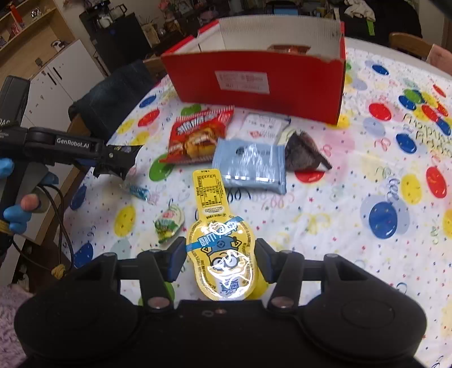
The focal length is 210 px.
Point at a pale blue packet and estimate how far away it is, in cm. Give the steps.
Position in the image: (243, 164)
Edge pixels: (213, 160), (285, 170)
Apparent size = √((285 − 213)² + (170 − 160)²) = 73 px
Real size ≈ 8.3 cm
Distance = focal length × real size / apparent size = 210 × 8.3 / 73 = 23.9 cm
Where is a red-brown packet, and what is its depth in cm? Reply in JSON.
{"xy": [195, 134], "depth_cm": 26.4}
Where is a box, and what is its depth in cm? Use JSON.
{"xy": [226, 65], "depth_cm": 25.4}
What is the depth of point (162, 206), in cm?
26.5
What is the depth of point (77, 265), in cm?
24.8
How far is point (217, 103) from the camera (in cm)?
33.7
